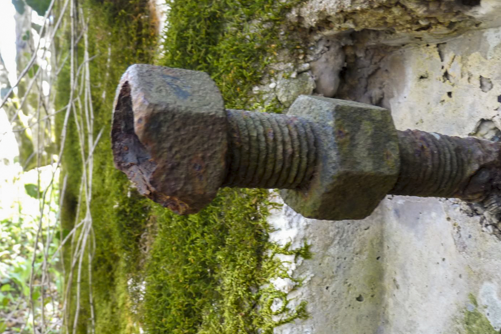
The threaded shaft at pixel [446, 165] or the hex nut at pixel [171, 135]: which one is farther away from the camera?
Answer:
The threaded shaft
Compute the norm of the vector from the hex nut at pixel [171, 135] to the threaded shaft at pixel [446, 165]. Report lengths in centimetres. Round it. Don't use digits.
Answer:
Ten centimetres
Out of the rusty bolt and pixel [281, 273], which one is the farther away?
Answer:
Pixel [281, 273]
